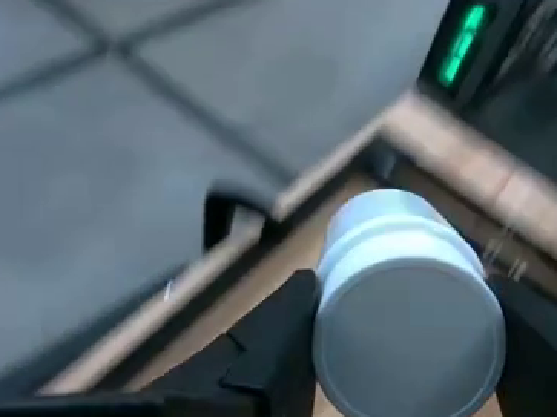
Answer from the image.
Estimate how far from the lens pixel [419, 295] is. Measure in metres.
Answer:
Maybe 0.086 metres.
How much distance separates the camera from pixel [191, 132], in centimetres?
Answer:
183.6 centimetres, roughly.
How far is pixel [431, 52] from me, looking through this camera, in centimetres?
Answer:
I'd say 207.0 centimetres.
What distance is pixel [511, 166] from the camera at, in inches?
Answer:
I'd estimate 25.7 inches.
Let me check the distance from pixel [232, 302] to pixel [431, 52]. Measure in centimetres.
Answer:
The distance is about 188.6 centimetres.
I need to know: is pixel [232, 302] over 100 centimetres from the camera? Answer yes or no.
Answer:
No.
